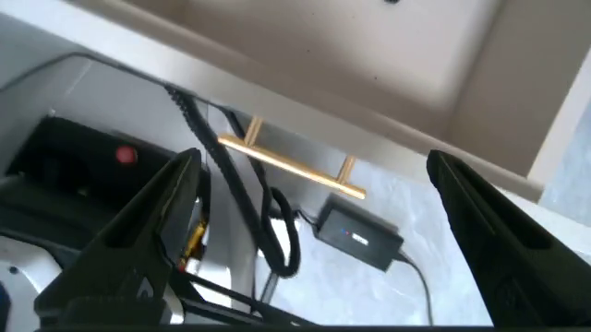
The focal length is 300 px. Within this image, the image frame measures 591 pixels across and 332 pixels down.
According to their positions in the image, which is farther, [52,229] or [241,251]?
[241,251]

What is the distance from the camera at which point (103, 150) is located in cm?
49.4

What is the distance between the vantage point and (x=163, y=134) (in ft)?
1.615

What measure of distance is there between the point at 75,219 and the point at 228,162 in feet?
0.711

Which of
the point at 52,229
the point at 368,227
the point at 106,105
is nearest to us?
the point at 52,229

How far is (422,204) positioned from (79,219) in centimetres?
73.0

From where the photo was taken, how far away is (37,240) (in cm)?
29.2

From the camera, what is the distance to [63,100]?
47.8cm

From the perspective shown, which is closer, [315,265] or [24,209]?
[24,209]

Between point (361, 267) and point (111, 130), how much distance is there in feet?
2.205

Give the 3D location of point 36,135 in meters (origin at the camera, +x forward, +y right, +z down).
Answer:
(0.486, -0.420, -0.049)

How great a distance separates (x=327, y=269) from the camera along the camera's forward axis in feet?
2.671

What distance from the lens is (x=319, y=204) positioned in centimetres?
78.0

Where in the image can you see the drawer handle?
(290,168)

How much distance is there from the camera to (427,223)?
797 mm

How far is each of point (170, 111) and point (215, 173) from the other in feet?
0.407

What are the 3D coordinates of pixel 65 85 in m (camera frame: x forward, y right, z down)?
(0.470, -0.361, -0.126)

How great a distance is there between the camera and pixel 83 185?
50.8 cm
